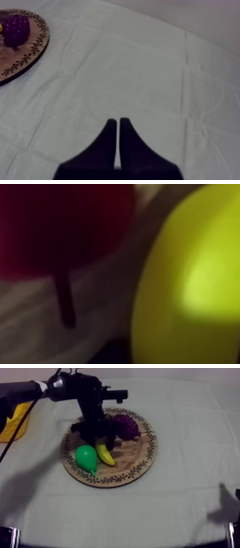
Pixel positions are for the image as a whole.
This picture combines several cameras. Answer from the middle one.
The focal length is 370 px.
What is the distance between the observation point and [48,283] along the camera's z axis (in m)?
0.14

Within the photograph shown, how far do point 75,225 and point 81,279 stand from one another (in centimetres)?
5.4

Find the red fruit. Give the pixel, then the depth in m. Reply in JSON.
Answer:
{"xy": [40, 185], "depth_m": 0.077}

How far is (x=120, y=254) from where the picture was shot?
0.13 m

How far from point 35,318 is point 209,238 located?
0.08m

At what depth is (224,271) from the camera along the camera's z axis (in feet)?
0.31

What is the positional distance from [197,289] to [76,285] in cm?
5.6

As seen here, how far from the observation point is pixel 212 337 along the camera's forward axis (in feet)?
0.32

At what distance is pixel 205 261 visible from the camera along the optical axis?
0.303 ft

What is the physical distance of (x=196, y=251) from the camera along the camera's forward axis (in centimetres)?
9.2

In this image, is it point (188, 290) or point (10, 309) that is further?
point (10, 309)

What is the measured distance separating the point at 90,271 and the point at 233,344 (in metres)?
0.06

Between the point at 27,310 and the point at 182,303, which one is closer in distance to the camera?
the point at 182,303

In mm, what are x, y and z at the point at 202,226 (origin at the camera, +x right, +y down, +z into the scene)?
(21, -12, 93)

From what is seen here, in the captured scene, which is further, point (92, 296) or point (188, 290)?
point (92, 296)

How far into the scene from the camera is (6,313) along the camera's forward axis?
14.2 centimetres

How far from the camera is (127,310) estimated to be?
0.454 ft

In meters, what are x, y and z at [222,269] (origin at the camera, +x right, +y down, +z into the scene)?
(0.027, -0.001, 0.093)
